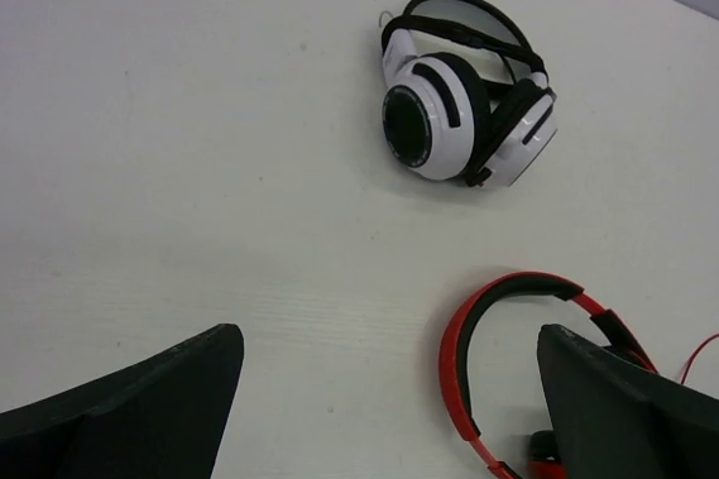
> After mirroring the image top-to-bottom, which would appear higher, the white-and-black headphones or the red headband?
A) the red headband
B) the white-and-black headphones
A
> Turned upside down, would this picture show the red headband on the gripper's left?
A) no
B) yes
B
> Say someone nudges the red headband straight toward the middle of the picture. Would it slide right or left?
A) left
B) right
A
